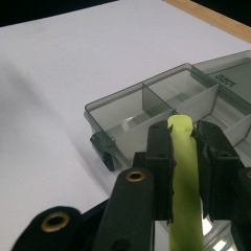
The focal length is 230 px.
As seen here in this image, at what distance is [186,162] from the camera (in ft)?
0.299

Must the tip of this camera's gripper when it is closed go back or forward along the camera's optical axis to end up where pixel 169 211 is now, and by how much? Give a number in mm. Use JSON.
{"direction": "back", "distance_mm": 33}

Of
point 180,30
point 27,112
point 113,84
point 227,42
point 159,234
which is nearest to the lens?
point 159,234

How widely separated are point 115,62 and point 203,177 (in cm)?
28.2

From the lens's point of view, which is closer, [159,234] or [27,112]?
[159,234]

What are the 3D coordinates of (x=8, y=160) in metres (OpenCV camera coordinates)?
(-0.108, 0.033, 0.232)

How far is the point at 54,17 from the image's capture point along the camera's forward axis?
448mm

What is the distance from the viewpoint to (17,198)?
20.5 centimetres

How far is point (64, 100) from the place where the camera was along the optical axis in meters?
0.286

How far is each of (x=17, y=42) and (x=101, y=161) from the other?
0.908 ft

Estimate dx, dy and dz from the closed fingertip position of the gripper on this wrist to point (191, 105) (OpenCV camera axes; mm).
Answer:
(38, -29, 109)

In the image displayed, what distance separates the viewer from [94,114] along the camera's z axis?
8.66 inches

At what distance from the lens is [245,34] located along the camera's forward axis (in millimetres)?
421

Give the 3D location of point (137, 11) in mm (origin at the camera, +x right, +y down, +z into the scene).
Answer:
(25, -227, 454)

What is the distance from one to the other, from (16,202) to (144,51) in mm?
263

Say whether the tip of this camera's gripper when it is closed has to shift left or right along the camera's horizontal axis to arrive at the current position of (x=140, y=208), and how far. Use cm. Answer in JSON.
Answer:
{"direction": "left", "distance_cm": 2.3}

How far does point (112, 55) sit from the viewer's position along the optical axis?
34.9 centimetres

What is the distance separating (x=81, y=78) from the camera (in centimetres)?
31.4

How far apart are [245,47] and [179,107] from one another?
0.759 ft

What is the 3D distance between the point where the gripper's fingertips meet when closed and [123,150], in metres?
0.096

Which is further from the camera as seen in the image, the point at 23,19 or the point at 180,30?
the point at 23,19

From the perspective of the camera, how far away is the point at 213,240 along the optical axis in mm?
159

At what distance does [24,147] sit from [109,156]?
9.9cm

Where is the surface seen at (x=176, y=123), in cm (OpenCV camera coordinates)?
(2.5, -0.1, 10.8)

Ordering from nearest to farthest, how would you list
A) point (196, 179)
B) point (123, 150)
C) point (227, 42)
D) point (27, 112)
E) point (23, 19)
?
point (196, 179)
point (123, 150)
point (27, 112)
point (227, 42)
point (23, 19)

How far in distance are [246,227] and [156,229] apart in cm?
12.1

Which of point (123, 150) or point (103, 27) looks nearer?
point (123, 150)
